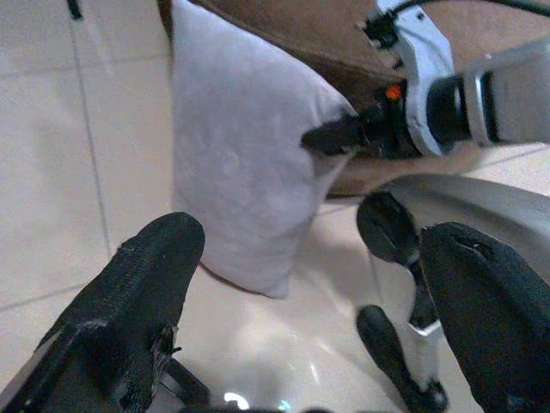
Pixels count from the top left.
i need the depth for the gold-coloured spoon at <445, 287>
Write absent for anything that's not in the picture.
absent

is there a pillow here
Yes

